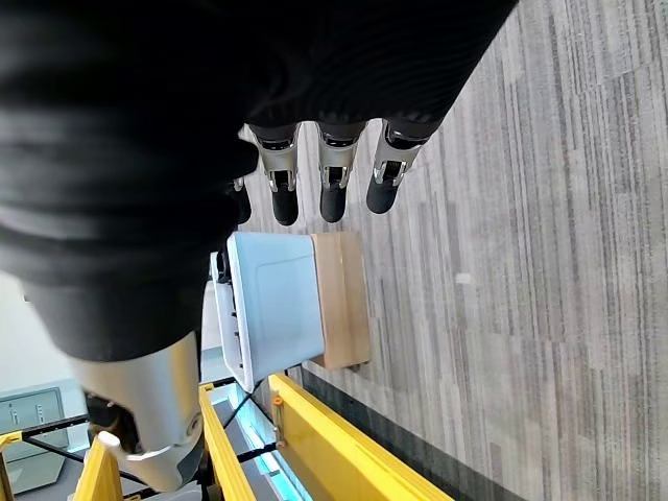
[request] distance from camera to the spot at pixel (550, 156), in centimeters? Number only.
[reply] 51.1
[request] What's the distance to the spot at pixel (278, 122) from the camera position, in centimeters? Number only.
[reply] 8.6
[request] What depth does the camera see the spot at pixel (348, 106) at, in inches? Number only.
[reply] 3.0
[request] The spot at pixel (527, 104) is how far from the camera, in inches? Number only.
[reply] 20.8
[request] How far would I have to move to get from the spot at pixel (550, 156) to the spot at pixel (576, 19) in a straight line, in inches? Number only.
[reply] 7.2
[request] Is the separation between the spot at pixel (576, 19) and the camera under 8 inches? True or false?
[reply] False.
